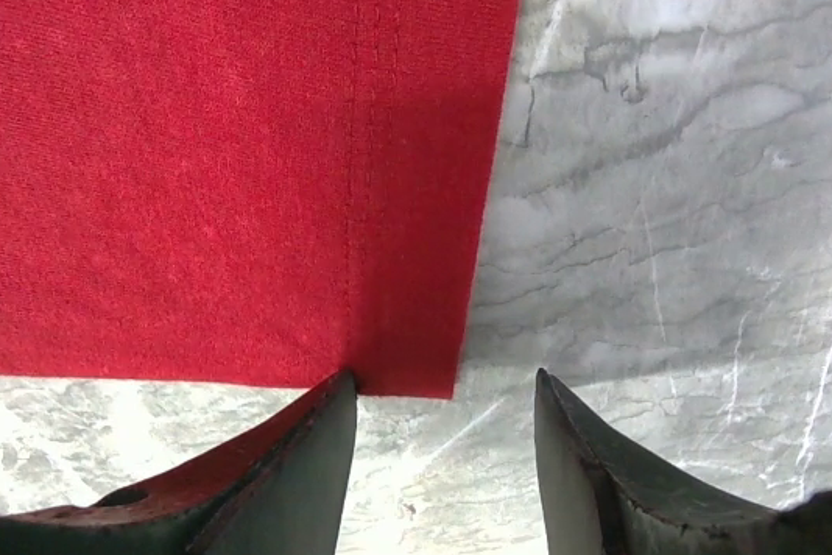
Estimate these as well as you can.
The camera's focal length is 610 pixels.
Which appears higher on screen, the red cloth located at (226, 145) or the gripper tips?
In the shot, the red cloth located at (226, 145) appears higher than the gripper tips.

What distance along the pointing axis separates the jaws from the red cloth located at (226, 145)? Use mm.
13 mm in the pointing direction.

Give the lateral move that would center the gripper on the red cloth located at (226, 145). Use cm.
Roughly 3.8 cm left for the red cloth located at (226, 145).

